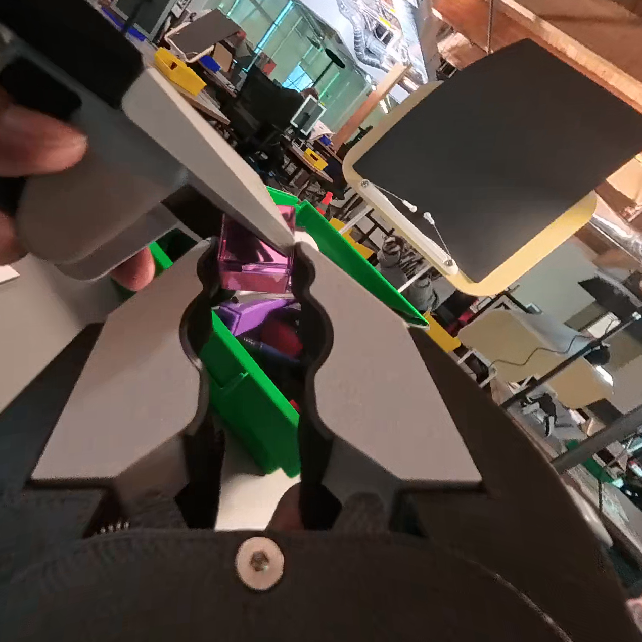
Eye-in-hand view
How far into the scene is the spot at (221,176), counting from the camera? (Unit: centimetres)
10.9cm

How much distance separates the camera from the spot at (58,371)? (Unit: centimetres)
7.6cm

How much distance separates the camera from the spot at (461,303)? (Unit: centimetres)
362.9cm

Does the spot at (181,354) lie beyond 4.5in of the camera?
no

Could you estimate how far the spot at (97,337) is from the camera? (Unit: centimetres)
8.4cm

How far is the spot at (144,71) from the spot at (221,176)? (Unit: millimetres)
32mm

